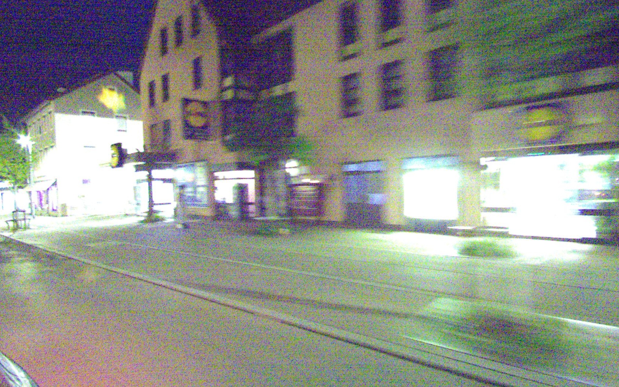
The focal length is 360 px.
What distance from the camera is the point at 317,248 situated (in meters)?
8.99

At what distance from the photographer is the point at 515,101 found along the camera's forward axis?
9895mm

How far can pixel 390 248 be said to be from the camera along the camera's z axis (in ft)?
28.5

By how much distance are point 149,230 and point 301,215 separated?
645 centimetres

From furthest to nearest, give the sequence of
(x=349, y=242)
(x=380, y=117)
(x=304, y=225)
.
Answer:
(x=304, y=225) → (x=380, y=117) → (x=349, y=242)

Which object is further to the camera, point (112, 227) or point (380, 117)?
point (112, 227)

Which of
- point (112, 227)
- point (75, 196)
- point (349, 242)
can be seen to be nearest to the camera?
point (349, 242)

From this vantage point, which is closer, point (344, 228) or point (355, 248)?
point (355, 248)

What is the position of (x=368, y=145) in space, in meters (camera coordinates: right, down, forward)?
(2.23, -1.75, 13.65)

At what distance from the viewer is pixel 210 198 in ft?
63.3

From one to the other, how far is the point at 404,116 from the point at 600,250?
664 cm

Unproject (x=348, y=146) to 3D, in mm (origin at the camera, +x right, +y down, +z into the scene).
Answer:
(1531, -1799, 14307)

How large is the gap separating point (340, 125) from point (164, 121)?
1298 centimetres

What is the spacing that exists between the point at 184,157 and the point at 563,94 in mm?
18040

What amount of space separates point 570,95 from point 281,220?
9201 millimetres

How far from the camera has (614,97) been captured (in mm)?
8488

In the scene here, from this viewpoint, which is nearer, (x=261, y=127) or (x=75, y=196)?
(x=261, y=127)

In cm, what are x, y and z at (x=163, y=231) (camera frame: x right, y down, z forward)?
(-596, 149, 1470)

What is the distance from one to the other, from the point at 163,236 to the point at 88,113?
952 inches

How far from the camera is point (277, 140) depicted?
12.7 metres

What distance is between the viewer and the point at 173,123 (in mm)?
21774

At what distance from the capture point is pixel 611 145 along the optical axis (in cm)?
884

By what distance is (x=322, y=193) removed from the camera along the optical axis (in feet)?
50.1
